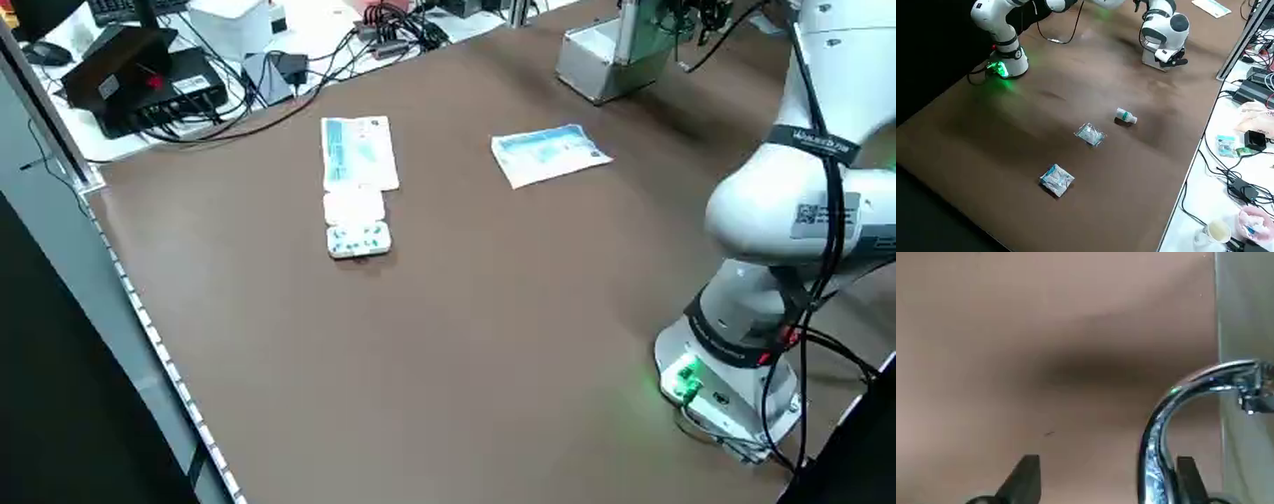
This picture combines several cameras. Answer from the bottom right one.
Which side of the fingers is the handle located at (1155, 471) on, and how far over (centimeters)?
2.0 cm right.

